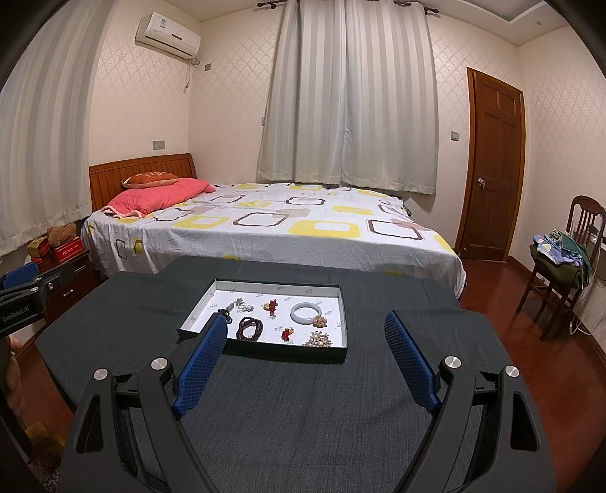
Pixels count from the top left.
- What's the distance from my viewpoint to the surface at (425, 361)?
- ~7.3 cm
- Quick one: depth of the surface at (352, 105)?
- ~169.5 cm
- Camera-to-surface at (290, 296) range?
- ~56.6 cm
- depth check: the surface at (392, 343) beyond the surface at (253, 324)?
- no
